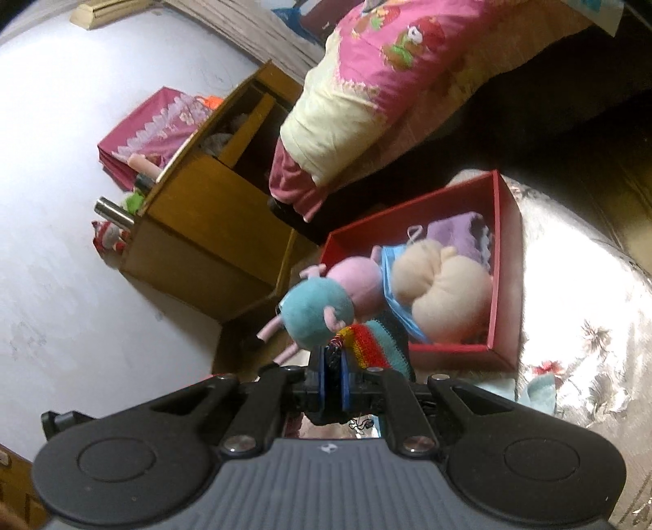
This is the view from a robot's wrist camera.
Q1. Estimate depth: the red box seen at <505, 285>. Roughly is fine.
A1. 227 millimetres

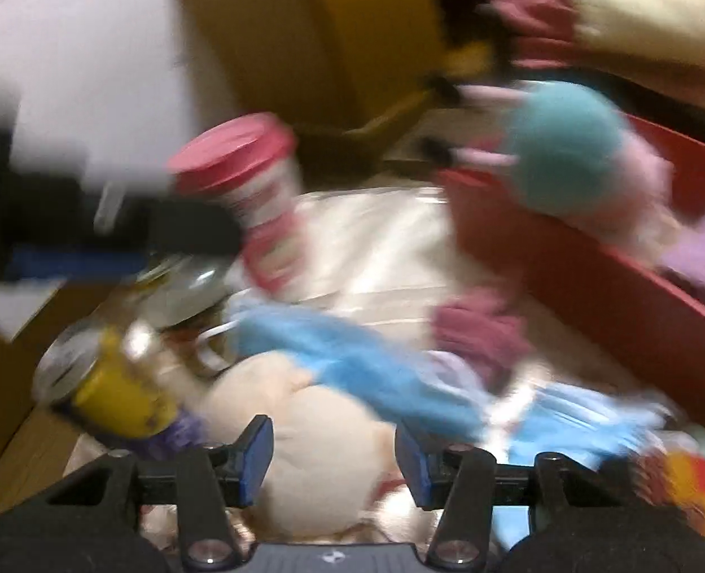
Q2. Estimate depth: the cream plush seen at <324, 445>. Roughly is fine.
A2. 178 millimetres

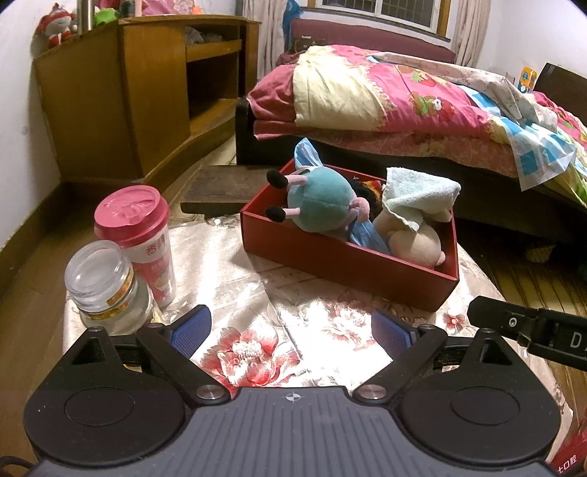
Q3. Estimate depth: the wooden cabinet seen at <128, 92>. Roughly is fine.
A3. 564 millimetres

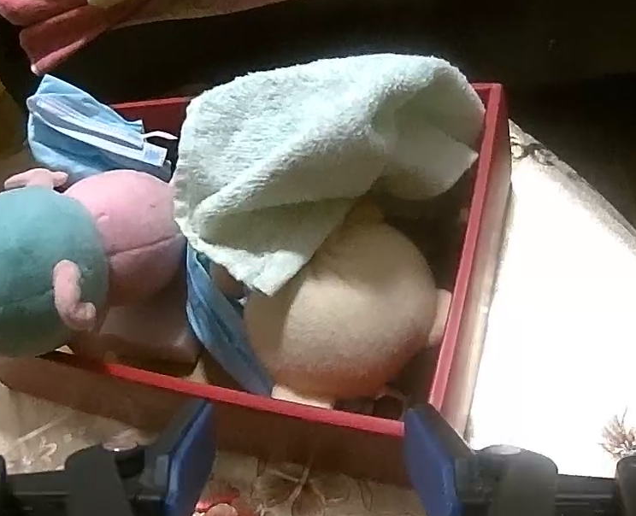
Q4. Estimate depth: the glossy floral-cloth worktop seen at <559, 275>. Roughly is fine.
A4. 313 millimetres

